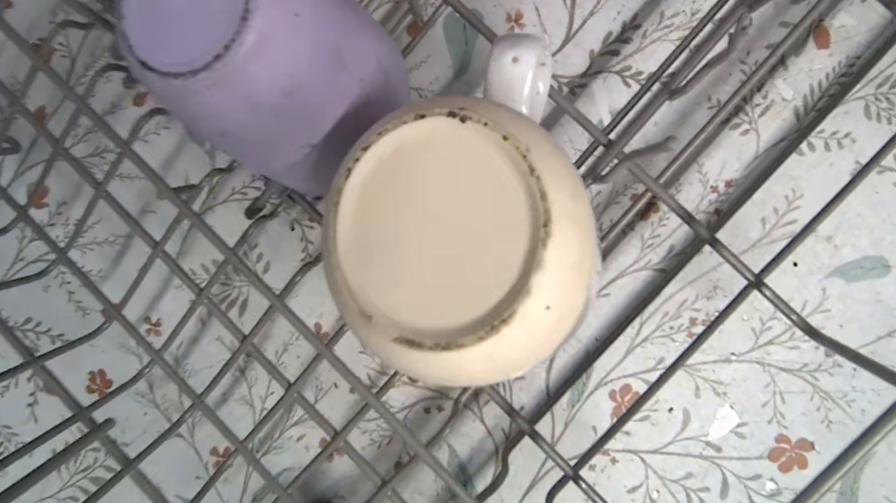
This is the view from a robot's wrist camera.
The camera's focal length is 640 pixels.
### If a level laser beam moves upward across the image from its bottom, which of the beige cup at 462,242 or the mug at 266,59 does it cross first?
The beige cup

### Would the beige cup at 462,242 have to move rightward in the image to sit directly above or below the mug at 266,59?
No

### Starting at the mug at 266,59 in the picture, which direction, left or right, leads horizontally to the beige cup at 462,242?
Right

